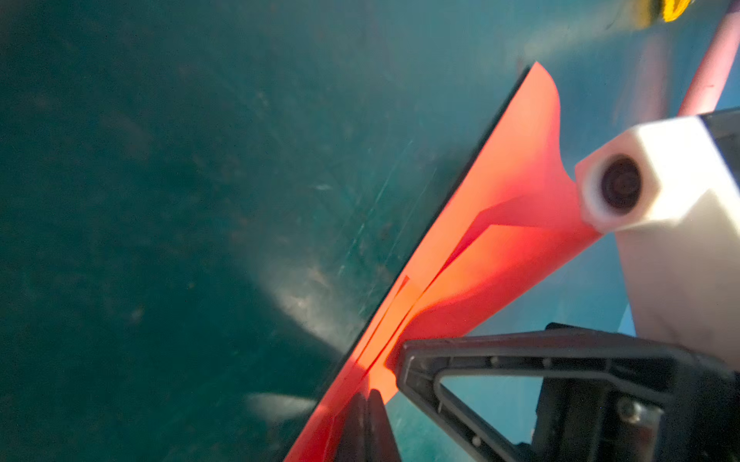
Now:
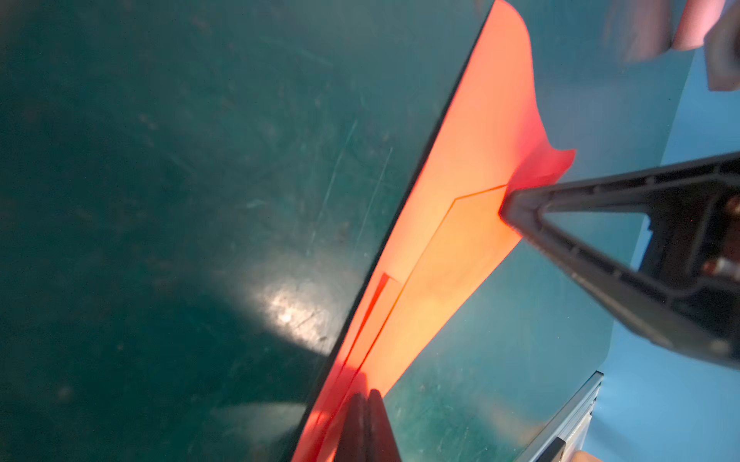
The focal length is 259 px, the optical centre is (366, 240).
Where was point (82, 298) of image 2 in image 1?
[176, 232]
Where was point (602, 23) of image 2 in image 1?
[613, 104]
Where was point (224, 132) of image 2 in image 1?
[314, 121]
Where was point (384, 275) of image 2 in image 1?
[406, 279]
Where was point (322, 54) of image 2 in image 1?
[398, 78]
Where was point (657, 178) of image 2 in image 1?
moved
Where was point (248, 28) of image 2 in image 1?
[350, 46]
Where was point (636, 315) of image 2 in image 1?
moved
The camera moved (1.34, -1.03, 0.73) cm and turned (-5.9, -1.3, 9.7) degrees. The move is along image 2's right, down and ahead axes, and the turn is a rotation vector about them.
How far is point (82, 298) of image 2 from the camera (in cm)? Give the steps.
Same point in image 1: (176, 232)
Lens distortion: small
Corrected for the turn = (176, 232) rotated by (5.9, 1.3, -9.7) degrees = (184, 237)
Shift in x = 184 - 82 = 102 px
Pixels from centre = 184 - 366 = -182 px
Depth = (focal length * move right - pixels from centre * move ahead) / shift = (259 * 1.34 - (-182) * 0.73) / 102 = (347.06 - (-132.86)) / 102 = 479.92 / 102 = 4.7 cm
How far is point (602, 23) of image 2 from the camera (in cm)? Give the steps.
Same point in image 1: (613, 104)
Lens distortion: small, but non-square pixels can throw off triangulation
Depth by eye: about 14.7 cm
